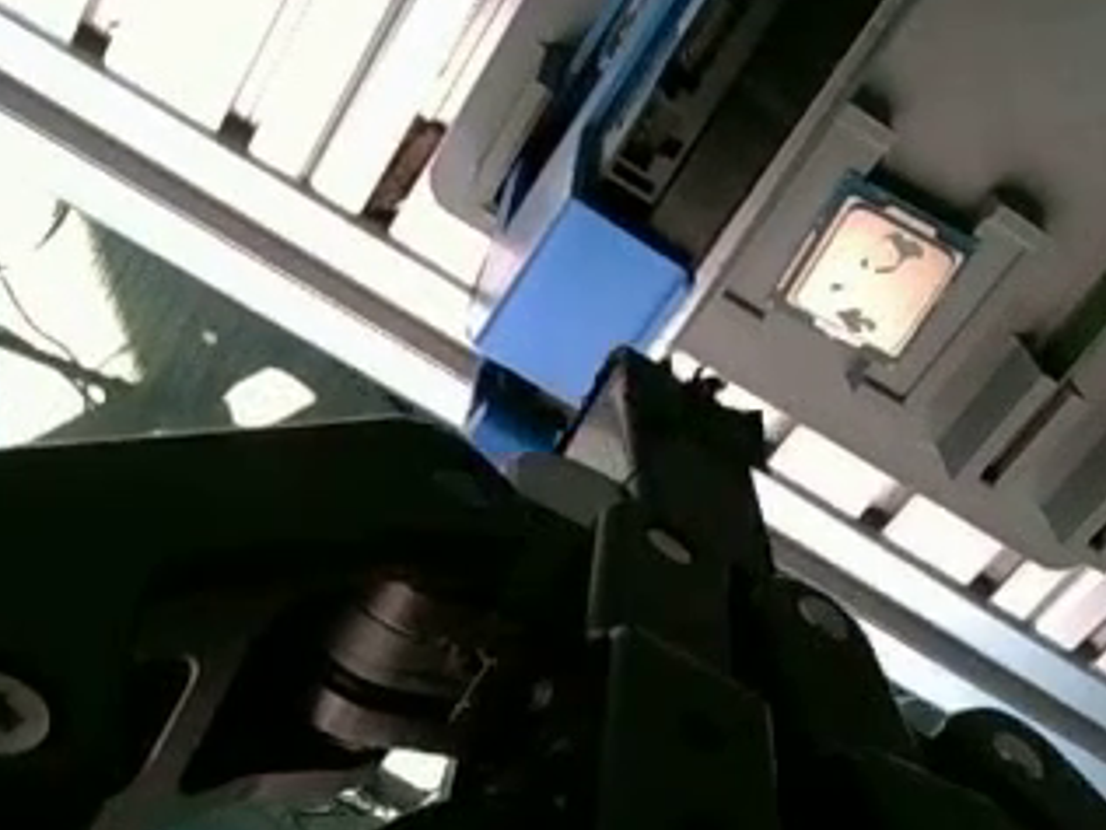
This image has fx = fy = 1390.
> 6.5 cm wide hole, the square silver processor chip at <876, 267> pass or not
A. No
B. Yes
B
